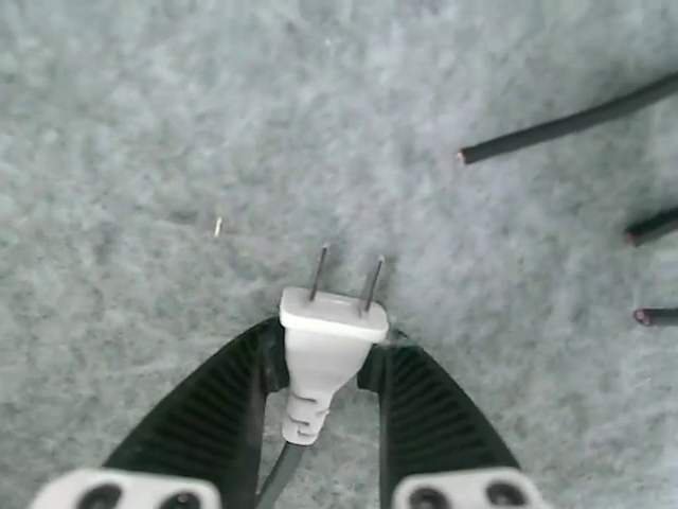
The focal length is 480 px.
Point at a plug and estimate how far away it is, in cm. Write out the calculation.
Position in the image: (333, 329)
Edge pixels: (285, 346), (373, 344)
Span in the image = sqrt((373 - 285)^2 + (346 - 344)^2) = 88 px
Physical span: about 2.1 cm
Distance = focal length * physical span / span in the image = 480 * 2.1 / 88 = 11.5 cm
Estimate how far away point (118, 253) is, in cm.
10.9
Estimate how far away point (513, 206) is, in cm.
11.1
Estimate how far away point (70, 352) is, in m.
0.118
